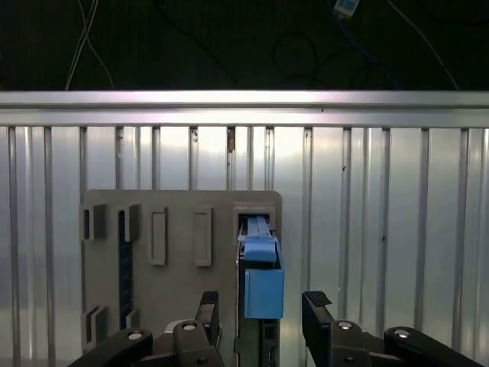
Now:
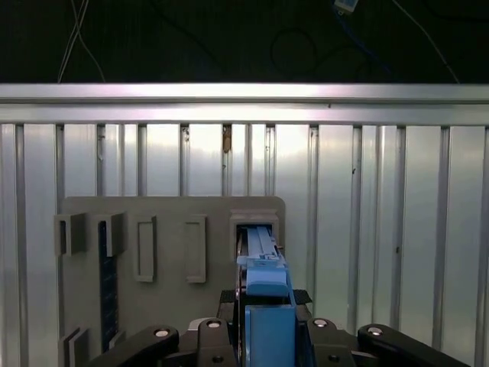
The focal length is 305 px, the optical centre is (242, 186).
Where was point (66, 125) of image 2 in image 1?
[89, 128]
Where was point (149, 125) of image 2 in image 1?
[162, 128]
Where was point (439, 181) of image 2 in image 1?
[420, 177]
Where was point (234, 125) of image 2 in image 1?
[237, 128]
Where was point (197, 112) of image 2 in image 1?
[204, 115]
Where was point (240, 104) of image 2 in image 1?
[242, 108]
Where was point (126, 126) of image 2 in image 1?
[142, 128]
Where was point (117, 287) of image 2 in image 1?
[133, 271]
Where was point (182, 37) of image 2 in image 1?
[187, 40]
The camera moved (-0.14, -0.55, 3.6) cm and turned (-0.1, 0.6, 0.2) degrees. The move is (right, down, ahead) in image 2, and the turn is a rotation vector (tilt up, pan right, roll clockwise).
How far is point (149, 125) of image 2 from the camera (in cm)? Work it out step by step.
Match in image 1: (162, 128)
Lens distortion: small
Without the rotation = (162, 128) rotated by (0.1, -0.6, -0.2) degrees = (158, 128)
Parallax in x = 158 - 149 = 9 px, too small to triangulate
Depth by eye ≈ 28.4 cm
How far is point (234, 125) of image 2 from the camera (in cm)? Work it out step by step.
Match in image 1: (237, 128)
Lens distortion: small
Without the rotation = (237, 128) rotated by (0.1, -0.6, -0.2) degrees = (234, 127)
Parallax in y = 127 - 125 = 2 px, too small to triangulate
Depth by eye ≈ 28.2 cm
